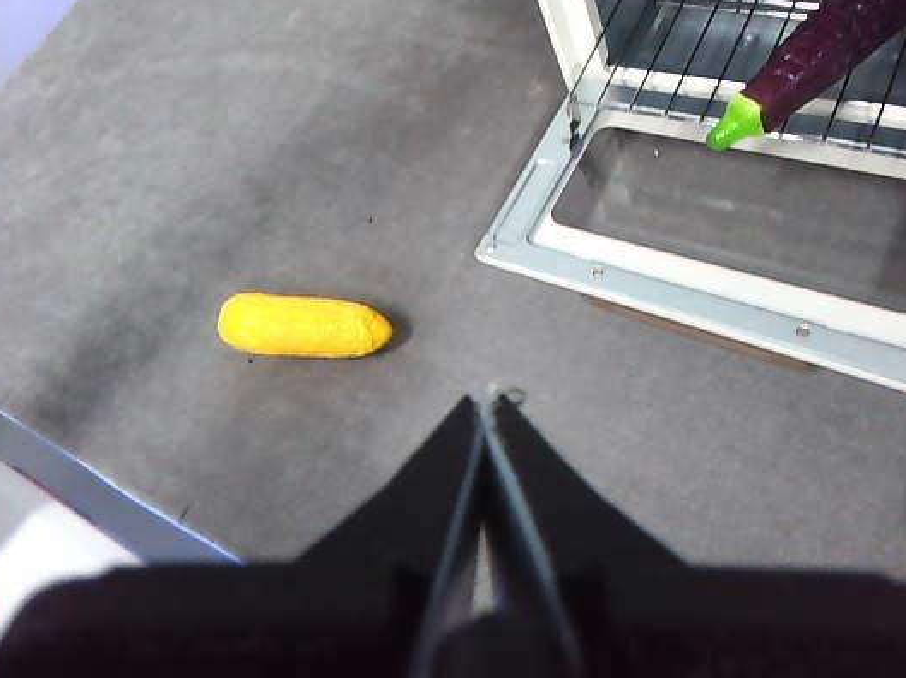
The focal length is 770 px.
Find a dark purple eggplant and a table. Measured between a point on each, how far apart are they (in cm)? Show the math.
Dark purple eggplant: at (841, 33), depth ≈ 41.4 cm
Table: at (235, 115), depth ≈ 71.8 cm
Difference across the image ≈ 42.3 cm
Depth difference = 71.8 - 41.4 = 30.4 cm
Distance = sqrt(difference across the image^2 + depth difference^2) = sqrt(42.3^2 + 30.4^2) = 52.1 cm
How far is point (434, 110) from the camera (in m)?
0.65
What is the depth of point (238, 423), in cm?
54.8
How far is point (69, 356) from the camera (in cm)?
62.8
